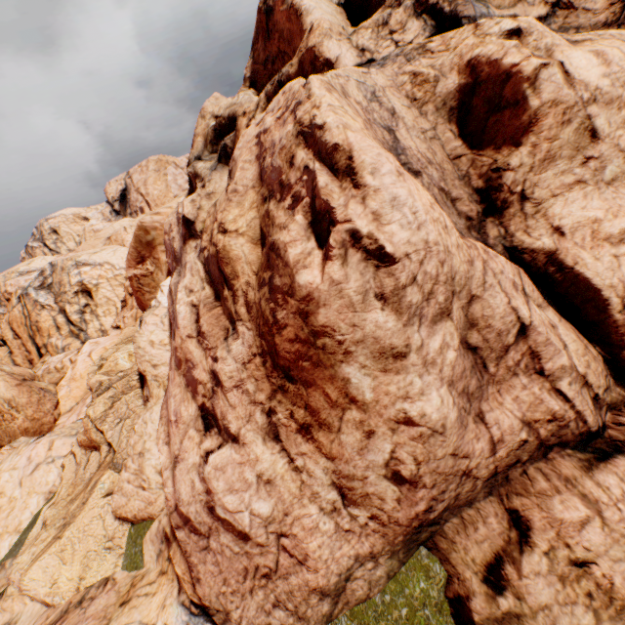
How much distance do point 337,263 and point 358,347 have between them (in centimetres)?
83

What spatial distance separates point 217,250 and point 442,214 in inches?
119

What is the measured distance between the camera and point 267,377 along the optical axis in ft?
12.3

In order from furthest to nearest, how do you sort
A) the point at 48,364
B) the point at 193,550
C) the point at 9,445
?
1. the point at 48,364
2. the point at 9,445
3. the point at 193,550

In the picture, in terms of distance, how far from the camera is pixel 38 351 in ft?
134

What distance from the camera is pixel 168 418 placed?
5293 mm

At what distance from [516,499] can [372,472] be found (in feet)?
5.22

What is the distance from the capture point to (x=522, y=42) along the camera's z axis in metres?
3.76

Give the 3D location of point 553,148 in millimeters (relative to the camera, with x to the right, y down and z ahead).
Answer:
(2788, -1894, 3619)

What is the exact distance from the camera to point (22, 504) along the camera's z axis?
1064 cm

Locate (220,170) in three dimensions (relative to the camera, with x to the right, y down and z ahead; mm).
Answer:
(-2075, -3195, 7027)

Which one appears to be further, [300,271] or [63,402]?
[63,402]

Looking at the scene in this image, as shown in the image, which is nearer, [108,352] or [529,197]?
[529,197]

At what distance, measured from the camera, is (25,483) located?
10992 millimetres

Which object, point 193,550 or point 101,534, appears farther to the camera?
point 101,534

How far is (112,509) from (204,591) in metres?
3.39

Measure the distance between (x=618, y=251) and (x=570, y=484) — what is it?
259 centimetres

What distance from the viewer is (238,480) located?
12.8 ft

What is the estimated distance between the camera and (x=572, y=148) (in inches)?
143

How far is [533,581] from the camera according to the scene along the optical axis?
2.99m

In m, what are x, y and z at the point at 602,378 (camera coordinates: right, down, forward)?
(3.28, 0.75, 3.54)

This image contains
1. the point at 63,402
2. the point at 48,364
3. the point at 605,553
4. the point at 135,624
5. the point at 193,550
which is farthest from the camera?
the point at 48,364

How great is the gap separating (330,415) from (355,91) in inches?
157
